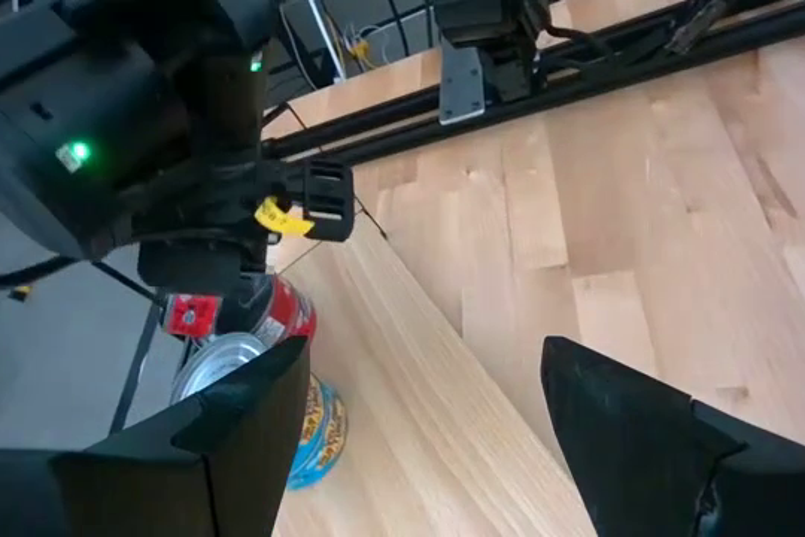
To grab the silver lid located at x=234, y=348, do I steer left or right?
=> Left.
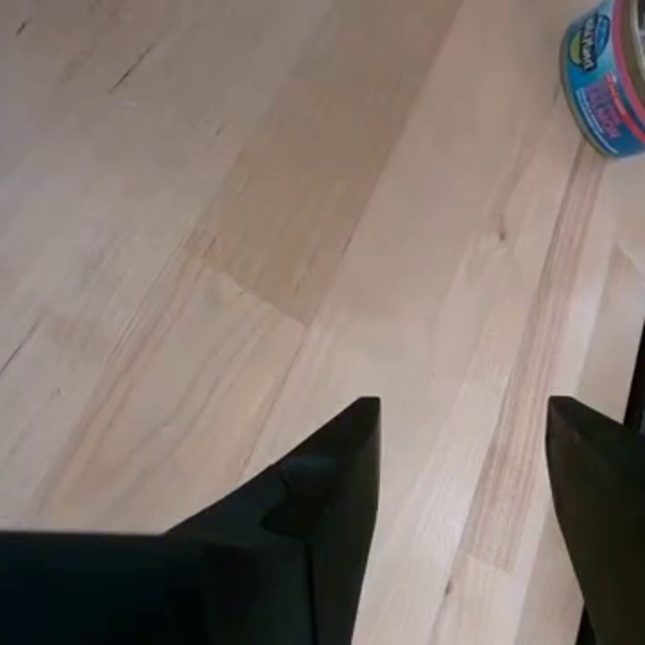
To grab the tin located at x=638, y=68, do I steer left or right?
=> Right.
